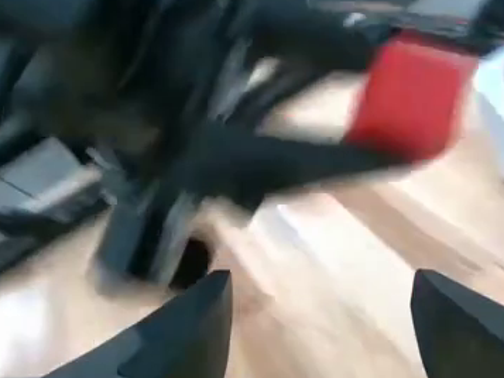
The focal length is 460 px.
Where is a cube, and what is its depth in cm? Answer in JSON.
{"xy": [411, 90], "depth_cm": 15.6}
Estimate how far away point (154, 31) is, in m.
0.178
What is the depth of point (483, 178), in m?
0.351
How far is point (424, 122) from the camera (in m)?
0.153
